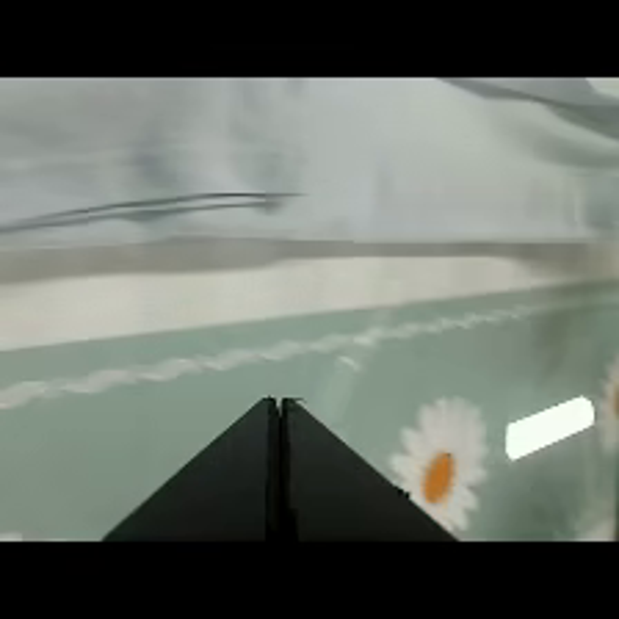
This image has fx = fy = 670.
Of the spot at pixel x=496, y=360 and the spot at pixel x=581, y=308, which has the smaller depth?
The spot at pixel x=496, y=360, by the look of it.
Camera-to-spot at pixel x=56, y=117 range?
Estimated at 26.2 cm.
How far back from the lens is the spot at pixel x=501, y=313?
50.8 cm, roughly.
How far is the spot at pixel x=509, y=465 from where the picture was taken?
54.4 cm.
